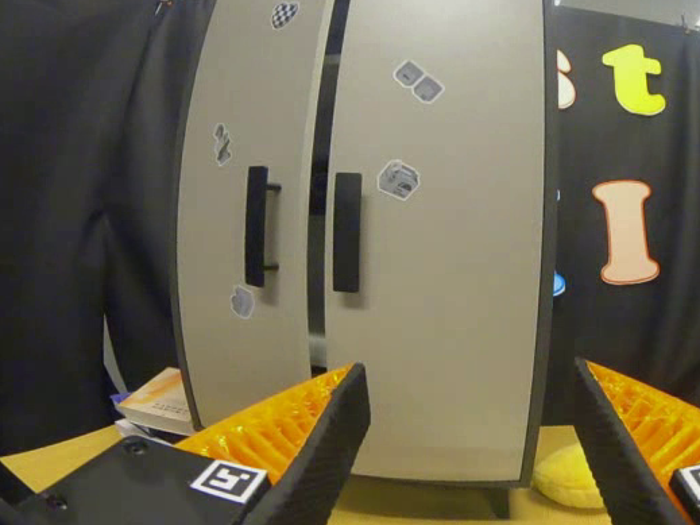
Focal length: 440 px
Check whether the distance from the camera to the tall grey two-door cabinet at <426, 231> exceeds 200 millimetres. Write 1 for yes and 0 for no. 1
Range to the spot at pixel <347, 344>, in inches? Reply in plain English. The distance between the lens and the spot at pixel <347, 344> is 21.4 inches.
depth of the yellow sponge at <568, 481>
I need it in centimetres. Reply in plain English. The distance between the lens and the yellow sponge at <568, 481> is 57.1 centimetres.
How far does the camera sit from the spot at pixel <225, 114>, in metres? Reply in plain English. Seen from the camera, the spot at pixel <225, 114> lies at a depth of 0.576 metres.
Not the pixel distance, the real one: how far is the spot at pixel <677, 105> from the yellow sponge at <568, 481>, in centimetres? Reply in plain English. Measured point to point, the spot at pixel <677, 105> and the yellow sponge at <568, 481> are 118.9 centimetres apart.
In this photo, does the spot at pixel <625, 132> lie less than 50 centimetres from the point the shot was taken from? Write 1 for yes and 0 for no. 0
